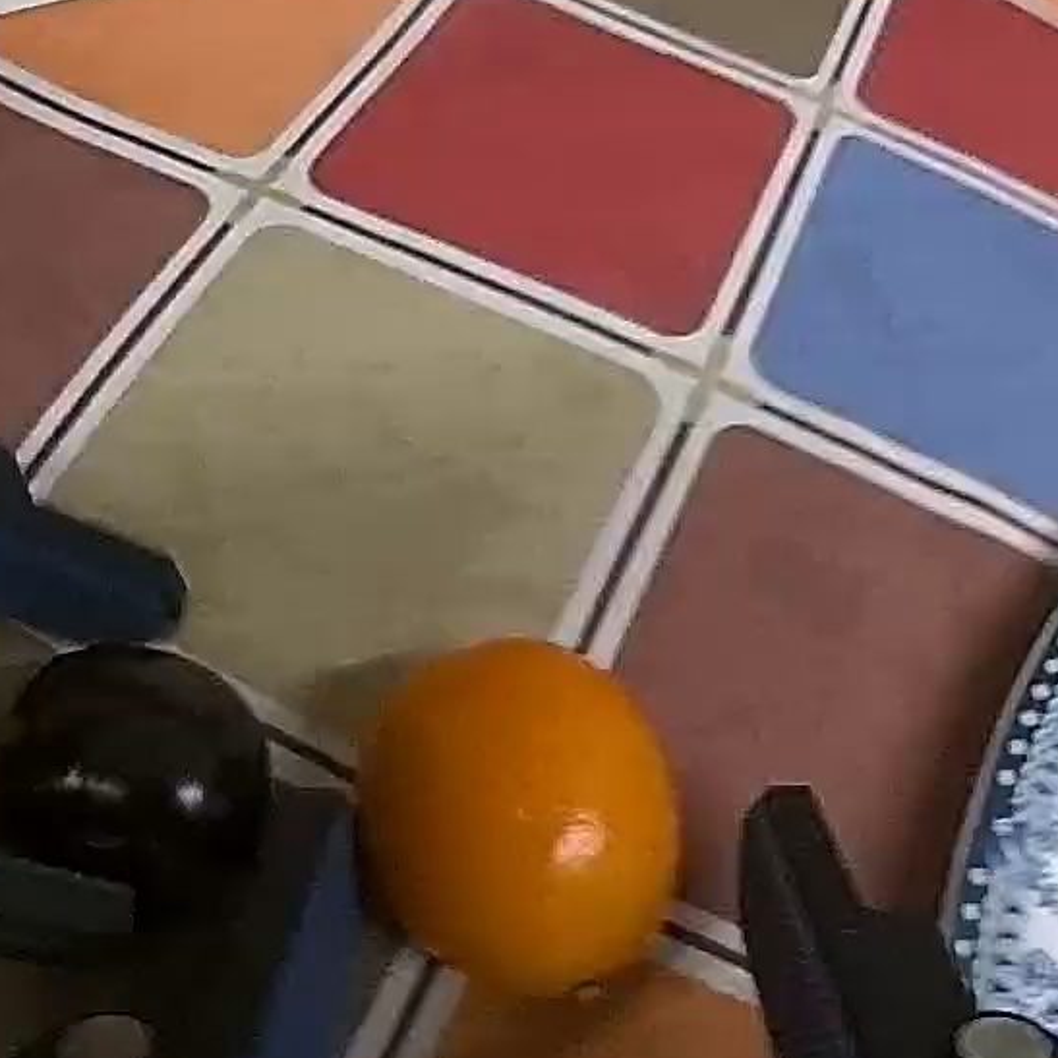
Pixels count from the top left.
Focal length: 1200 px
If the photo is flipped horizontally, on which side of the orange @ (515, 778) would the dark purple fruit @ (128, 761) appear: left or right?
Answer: right
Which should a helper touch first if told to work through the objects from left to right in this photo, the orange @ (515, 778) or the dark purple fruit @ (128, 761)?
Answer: the dark purple fruit
